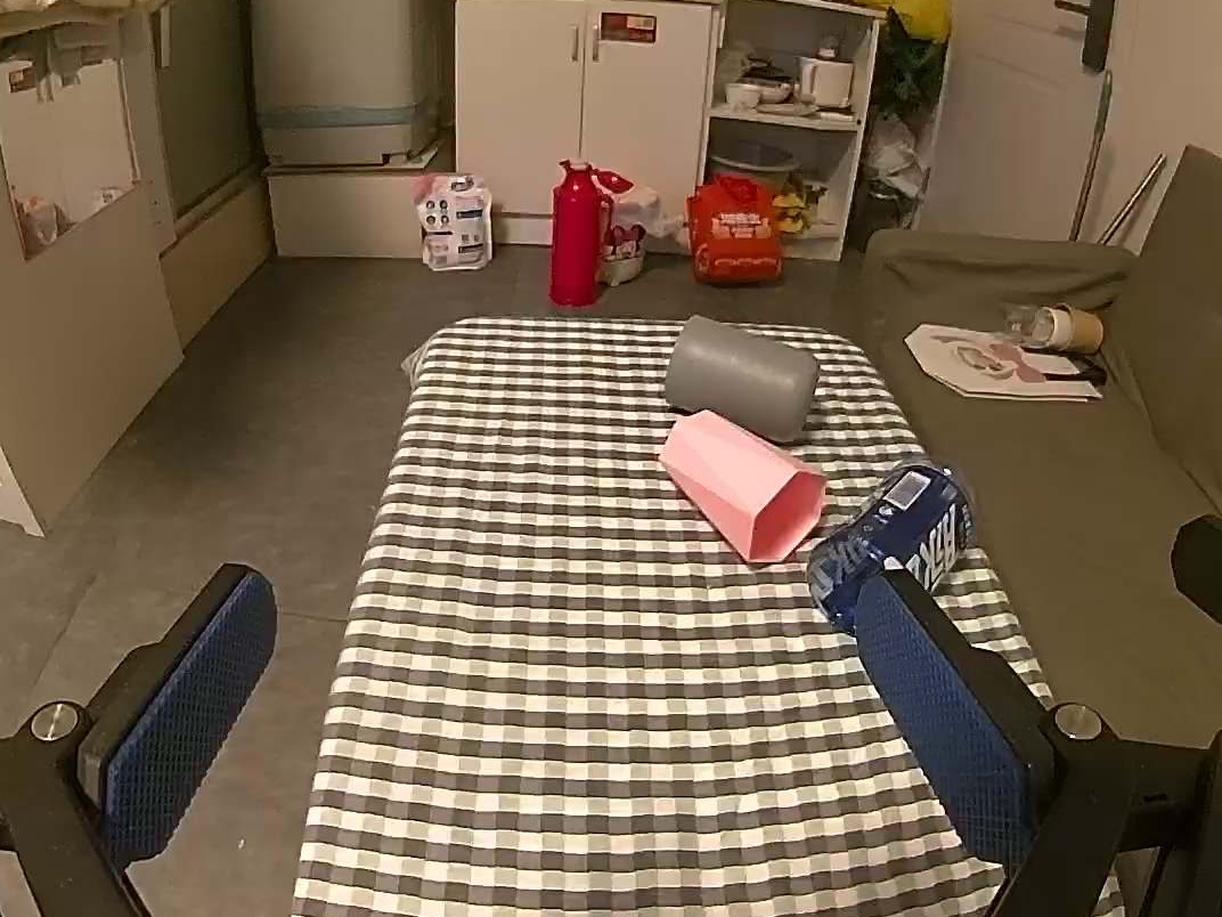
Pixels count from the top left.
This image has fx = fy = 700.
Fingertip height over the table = 21.6 centimeters
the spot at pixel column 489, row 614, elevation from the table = 0.0 centimeters
